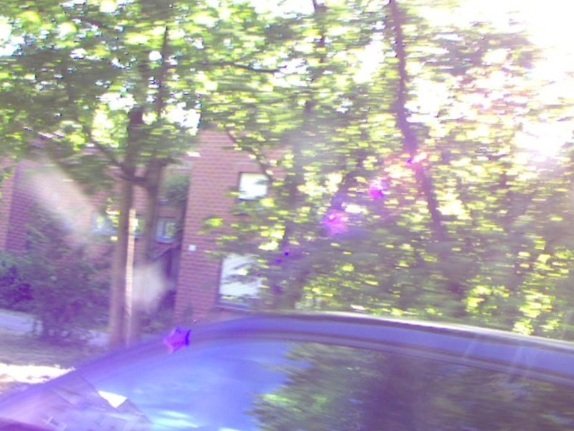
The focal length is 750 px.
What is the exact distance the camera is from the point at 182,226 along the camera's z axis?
23.9m

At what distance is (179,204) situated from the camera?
2394 cm

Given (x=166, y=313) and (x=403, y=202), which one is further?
(x=166, y=313)

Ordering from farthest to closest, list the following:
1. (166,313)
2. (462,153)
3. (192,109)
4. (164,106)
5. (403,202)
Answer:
(166,313)
(403,202)
(462,153)
(164,106)
(192,109)

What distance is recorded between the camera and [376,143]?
10994 millimetres

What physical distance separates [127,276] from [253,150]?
2946 mm

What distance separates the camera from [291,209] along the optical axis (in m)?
10.5

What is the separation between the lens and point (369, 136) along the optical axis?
358 inches

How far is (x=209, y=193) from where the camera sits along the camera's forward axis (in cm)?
2294

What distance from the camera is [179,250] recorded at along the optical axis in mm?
24245

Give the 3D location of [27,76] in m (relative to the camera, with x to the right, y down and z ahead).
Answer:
(-2.10, -1.07, 6.05)

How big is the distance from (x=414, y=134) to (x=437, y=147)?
8.09 ft

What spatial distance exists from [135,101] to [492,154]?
488 cm

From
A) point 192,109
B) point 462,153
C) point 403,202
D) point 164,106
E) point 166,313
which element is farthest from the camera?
point 166,313

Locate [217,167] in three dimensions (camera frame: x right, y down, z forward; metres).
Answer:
(-2.15, -1.36, 22.95)

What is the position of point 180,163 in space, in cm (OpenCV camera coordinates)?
(-89, -41, 626)

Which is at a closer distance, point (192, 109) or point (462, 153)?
point (192, 109)

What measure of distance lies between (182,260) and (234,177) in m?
2.90

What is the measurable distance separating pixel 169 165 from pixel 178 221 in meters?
17.1

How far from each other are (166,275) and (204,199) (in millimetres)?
2776

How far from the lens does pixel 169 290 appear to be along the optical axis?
78.8 feet

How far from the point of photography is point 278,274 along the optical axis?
742 cm
